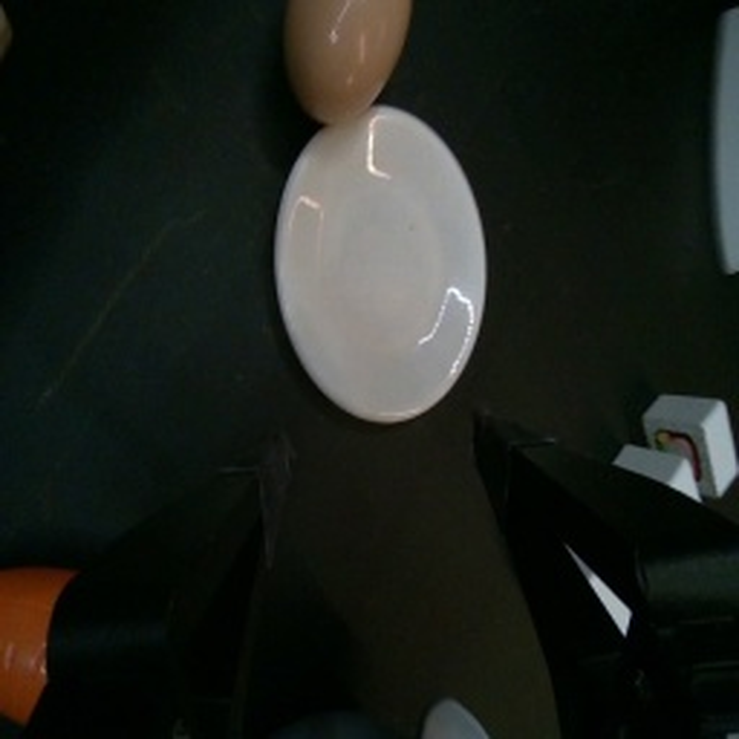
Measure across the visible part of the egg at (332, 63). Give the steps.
True span ≈ 4.2 cm
Endpoints: (287, 63), (394, 63)
Span in the image = 394 − 287 = 107 px
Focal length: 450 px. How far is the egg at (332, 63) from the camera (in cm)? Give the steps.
Distance from the camera = focal length × true span / span in the image = 450 × 4.2 / 107 = 17.7 cm
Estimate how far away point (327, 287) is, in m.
0.193
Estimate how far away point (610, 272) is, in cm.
29.3
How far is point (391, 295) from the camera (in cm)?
20.6
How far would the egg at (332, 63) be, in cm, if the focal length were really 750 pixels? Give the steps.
Distance from the camera = focal length × true span / span in the image = 750 × 4.2 / 107 = 29.4 cm
